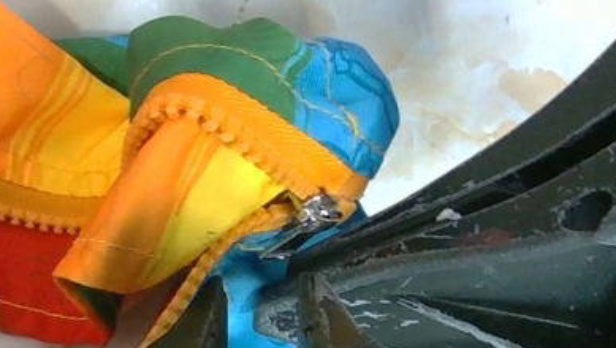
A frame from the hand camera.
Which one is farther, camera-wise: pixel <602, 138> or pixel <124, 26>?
pixel <124, 26>
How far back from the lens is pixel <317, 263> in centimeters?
15
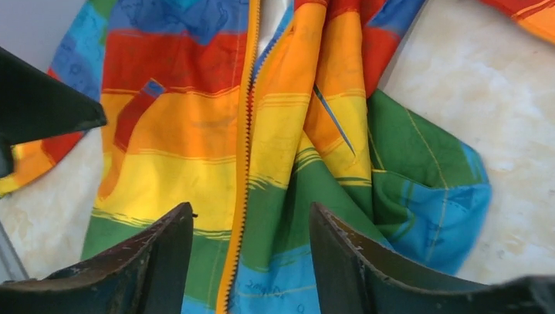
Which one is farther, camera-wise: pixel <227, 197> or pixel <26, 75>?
pixel <227, 197>
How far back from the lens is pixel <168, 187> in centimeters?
27
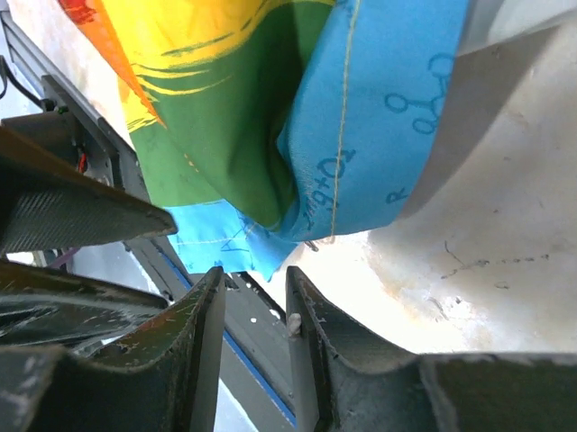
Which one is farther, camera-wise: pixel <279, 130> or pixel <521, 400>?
pixel <279, 130>
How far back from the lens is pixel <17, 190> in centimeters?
13
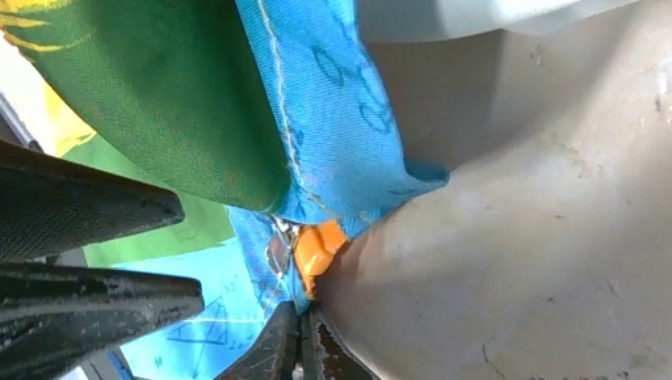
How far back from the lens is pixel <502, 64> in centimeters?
9
